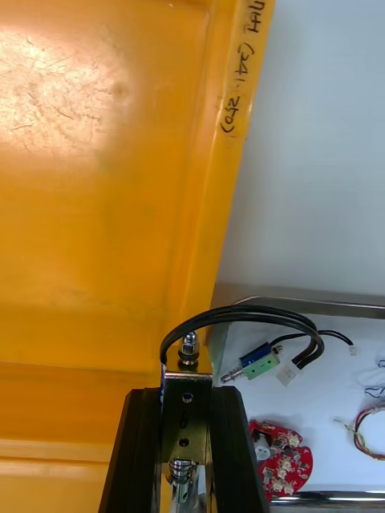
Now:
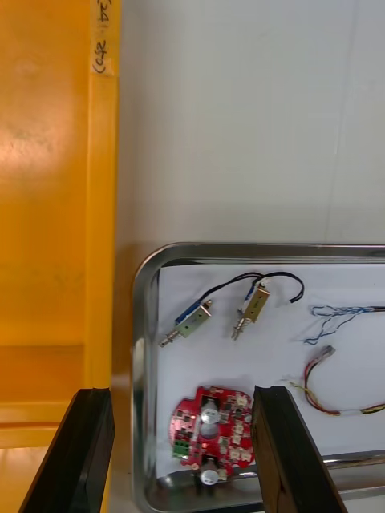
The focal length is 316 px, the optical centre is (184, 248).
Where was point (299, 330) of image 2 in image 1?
[361, 379]
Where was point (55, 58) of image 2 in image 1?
[155, 82]
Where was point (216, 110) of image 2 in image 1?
[321, 150]
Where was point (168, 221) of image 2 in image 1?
[249, 263]
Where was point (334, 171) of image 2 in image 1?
out of view
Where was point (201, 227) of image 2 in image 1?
[282, 272]
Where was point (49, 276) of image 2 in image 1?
[121, 307]
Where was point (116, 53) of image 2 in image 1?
[249, 111]
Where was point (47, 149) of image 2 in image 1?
[135, 181]
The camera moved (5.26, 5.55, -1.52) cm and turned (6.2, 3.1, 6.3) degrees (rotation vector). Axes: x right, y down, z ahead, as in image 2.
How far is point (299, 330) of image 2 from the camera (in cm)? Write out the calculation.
Same point in image 1: (361, 379)
Lens distortion: small
Corrected for the turn = (361, 379) rotated by (-6.2, -3.1, -6.3) degrees = (362, 396)
Parallax in y = 396 − 330 = 66 px
Pixels from centre = 396 − 248 = 148 px
Depth = (focal length × move down − pixels from centre × move ahead) / parallax = (316 × 5.55 − 148 × (-1.52)) / 66 = (1753.8 − (-224.96)) / 66 = 1978.76 / 66 = 30.0 cm
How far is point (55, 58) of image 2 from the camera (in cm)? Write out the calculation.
Same point in image 1: (155, 82)
Lens distortion: too large to triangulate
Depth by eye ≈ 22.2 cm
